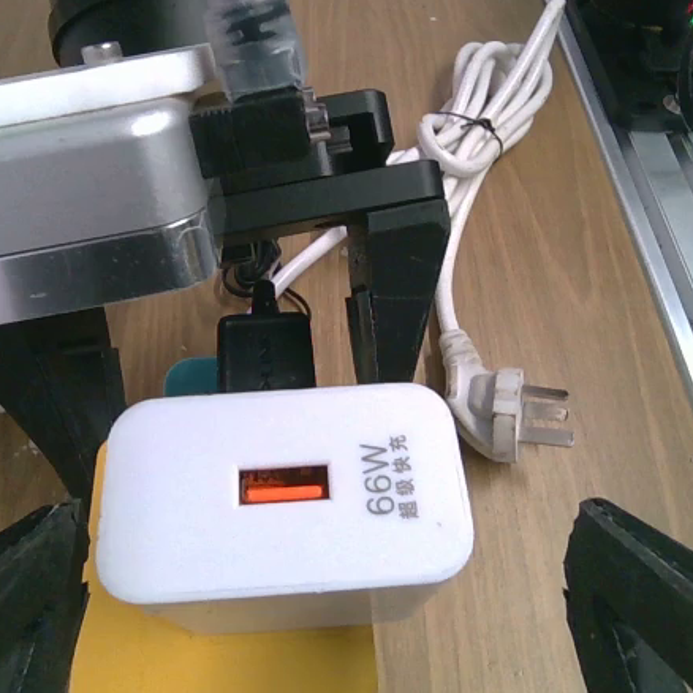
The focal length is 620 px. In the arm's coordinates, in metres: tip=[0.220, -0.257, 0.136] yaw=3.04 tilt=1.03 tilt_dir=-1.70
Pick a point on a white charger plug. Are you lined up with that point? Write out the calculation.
White charger plug: at (282, 511)
Going straight down, the gripper lands at: (323, 542)
Offset right in the image ≈ -0.006 m
Offset up in the image ≈ 0.000 m
Image right, in the arm's axes = (cos(yaw), sin(yaw)) = (cos(3.04), sin(3.04)) = (-0.995, 0.101)
Image up, in the arm's axes = (-sin(yaw), cos(yaw)) = (-0.101, -0.995)
Move = offset right · image right + offset up · image up = -0.006 · (-0.995, 0.101) + 0.000 · (-0.101, -0.995) = (0.006, -0.001) m
New position = tip + move = (0.220, -0.257) + (0.006, -0.001) = (0.226, -0.258) m
Distance to move = √(0.006² + (-0.001)²) = 0.006 m
Lined up (within 0.02 m)? 0.006 < 0.02, so yes
